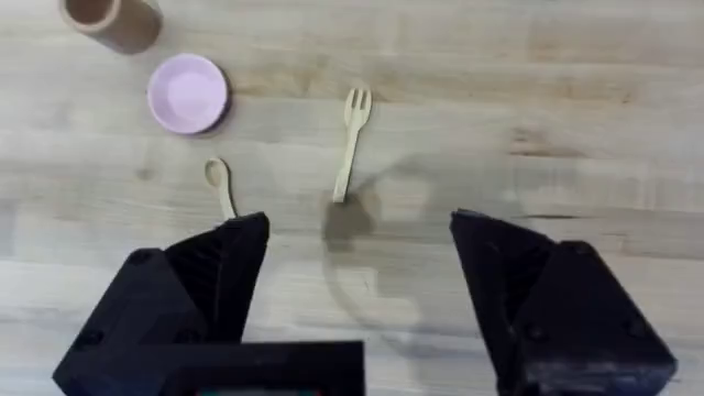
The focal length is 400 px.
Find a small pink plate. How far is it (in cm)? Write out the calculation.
Position in the image: (187, 91)
Edges: (147, 94), (227, 94)
Apparent size = 227 - 147 = 80 px
True size ≈ 8.0 cm
Depth = focal length * true size / apparent size = 400 * 8.0 / 80 = 40.0 cm
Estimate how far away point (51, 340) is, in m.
0.414
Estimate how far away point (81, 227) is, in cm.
41.3
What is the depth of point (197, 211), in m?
0.406
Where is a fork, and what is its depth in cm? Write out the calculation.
Position in the image: (358, 106)
Edges: (339, 202), (361, 89)
Apparent size = sqrt((361 - 339)^2 + (202 - 89)^2) = 115 px
True size ≈ 11.4 cm
Depth = focal length * true size / apparent size = 400 * 11.4 / 115 = 39.7 cm
